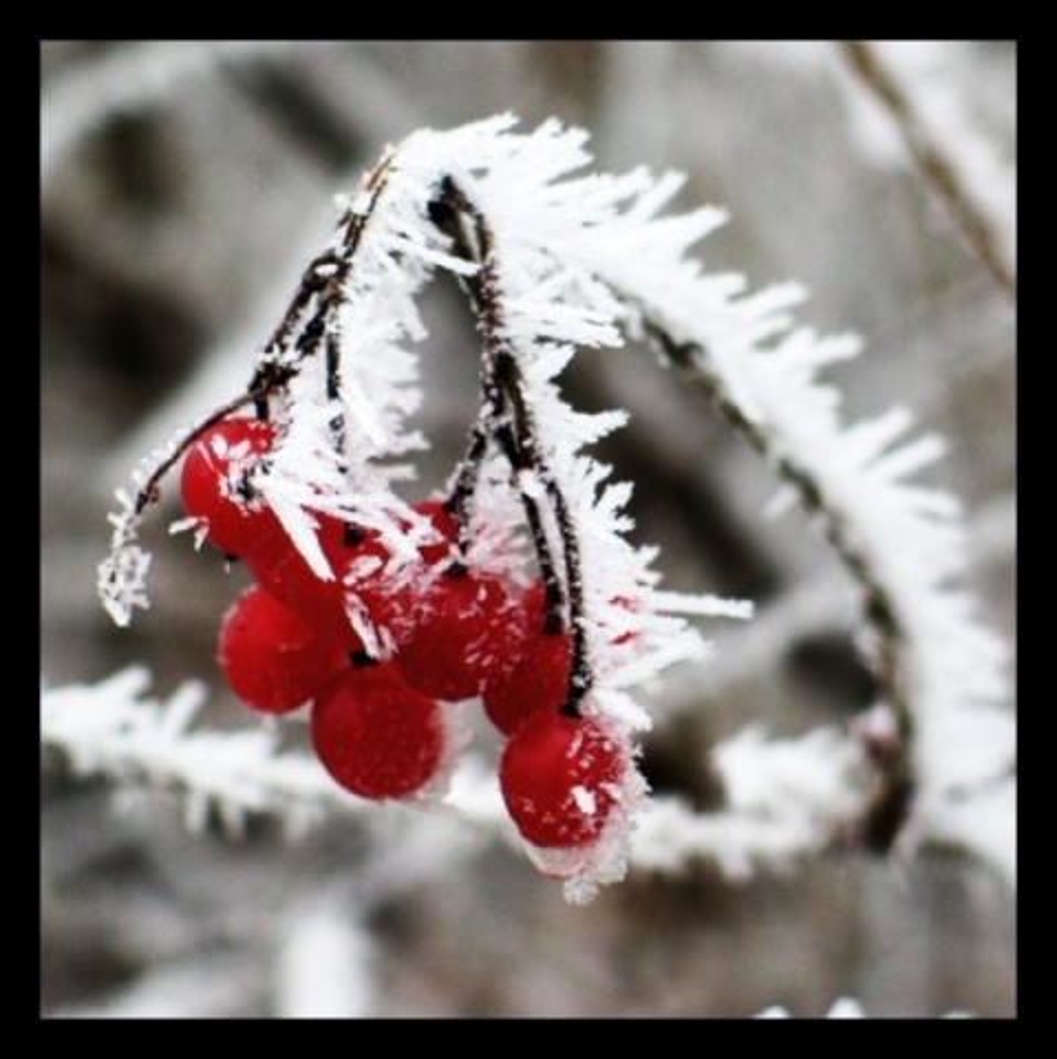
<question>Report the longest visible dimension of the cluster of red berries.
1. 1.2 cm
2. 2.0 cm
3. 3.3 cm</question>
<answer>3</answer>
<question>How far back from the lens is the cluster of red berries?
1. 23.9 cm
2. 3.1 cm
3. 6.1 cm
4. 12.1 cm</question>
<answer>4</answer>
